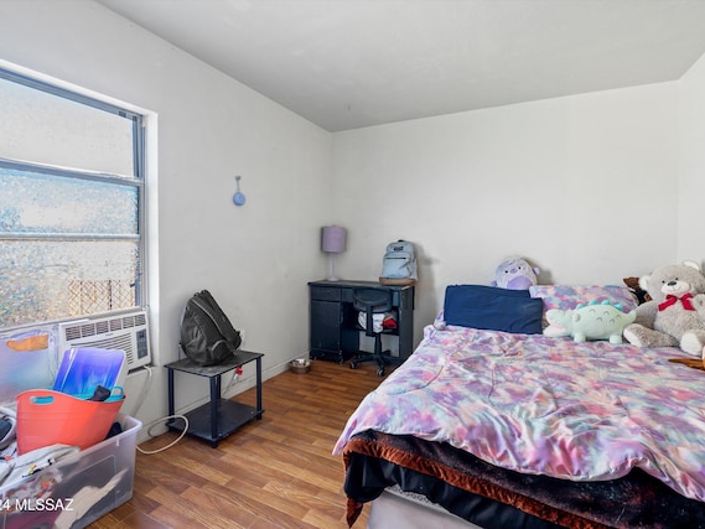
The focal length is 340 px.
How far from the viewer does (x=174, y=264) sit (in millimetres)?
2355

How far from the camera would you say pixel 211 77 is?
8.45 ft

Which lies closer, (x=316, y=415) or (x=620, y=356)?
(x=620, y=356)

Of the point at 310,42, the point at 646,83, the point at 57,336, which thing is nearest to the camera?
the point at 57,336

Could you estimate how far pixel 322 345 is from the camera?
12.1ft

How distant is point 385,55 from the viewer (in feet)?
7.75

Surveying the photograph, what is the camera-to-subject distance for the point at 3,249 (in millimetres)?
1698

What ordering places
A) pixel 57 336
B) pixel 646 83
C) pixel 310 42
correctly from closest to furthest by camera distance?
pixel 57 336 < pixel 310 42 < pixel 646 83

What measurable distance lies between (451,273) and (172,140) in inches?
106

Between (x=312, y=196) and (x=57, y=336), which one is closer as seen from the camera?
(x=57, y=336)

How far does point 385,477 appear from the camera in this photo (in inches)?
50.1

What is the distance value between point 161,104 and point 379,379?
2802 millimetres

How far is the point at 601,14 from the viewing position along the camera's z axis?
1888 mm

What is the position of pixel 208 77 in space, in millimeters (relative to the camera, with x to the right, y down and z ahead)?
(-1070, -1399, 2556)

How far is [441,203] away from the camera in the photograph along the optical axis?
351 cm

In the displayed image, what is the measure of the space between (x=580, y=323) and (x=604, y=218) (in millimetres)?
1140

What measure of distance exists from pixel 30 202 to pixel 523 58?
3.17 metres

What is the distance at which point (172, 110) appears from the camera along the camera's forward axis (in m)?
2.32

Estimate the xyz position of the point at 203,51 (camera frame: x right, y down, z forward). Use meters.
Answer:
(-1.03, -1.48, 2.37)

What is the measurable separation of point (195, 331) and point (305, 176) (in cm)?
203

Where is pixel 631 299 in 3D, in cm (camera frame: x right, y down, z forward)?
(211, 26, 249)

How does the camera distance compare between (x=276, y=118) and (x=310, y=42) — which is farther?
(x=276, y=118)

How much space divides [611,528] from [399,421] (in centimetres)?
69
